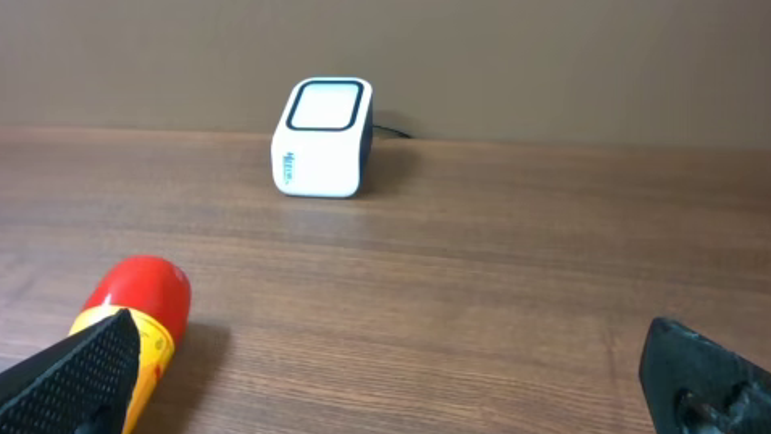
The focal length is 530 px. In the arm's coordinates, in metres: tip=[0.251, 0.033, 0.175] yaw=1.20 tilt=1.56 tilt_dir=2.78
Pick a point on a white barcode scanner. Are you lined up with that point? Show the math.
White barcode scanner: at (325, 126)
Going straight down, the gripper lands: below the image
Error right in the image ≈ -0.075 m
Error up in the image ≈ 0.413 m
Image right, in the arm's axes = (cos(yaw), sin(yaw)) = (cos(1.20), sin(1.20)) = (0.362, 0.932)
Image up, in the arm's axes = (-sin(yaw), cos(yaw)) = (-0.932, 0.362)
Move = error right · image right + error up · image up = -0.075 · (0.362, 0.932) + 0.413 · (-0.932, 0.362) = (-0.412, 0.080) m
Target = tip + move = (0.251, 0.033) + (-0.412, 0.080) = (-0.161, 0.113) m
Length of the move = √((-0.412)² + 0.080²) = 0.420 m
Lined up (within 0.02 m)? 0.420 ≥ 0.02, so no
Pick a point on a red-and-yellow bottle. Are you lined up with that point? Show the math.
Red-and-yellow bottle: at (145, 286)
Going straight down, the gripper lands: below the image
Error right in the image ≈ -0.157 m
Error up in the image ≈ 0.180 m
Image right, in the arm's axes = (cos(yaw), sin(yaw)) = (cos(1.20), sin(1.20)) = (0.362, 0.932)
Image up, in the arm's axes = (-sin(yaw), cos(yaw)) = (-0.932, 0.362)
Move = error right · image right + error up · image up = -0.157 · (0.362, 0.932) + 0.180 · (-0.932, 0.362) = (-0.225, -0.081) m
Target = tip + move = (0.251, 0.033) + (-0.225, -0.081) = (0.026, -0.048) m
Length of the move = √((-0.225)² + (-0.081)²) = 0.239 m
Lined up (within 0.02 m)? 0.239 ≥ 0.02, so no
